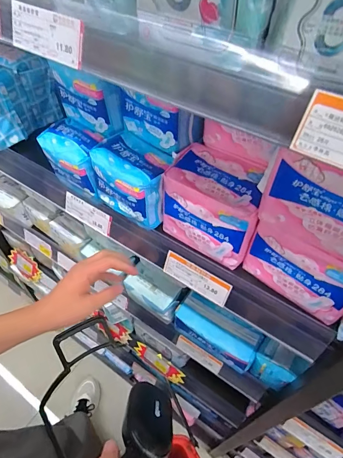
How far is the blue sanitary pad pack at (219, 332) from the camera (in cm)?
56.8
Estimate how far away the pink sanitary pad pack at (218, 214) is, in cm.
40.3
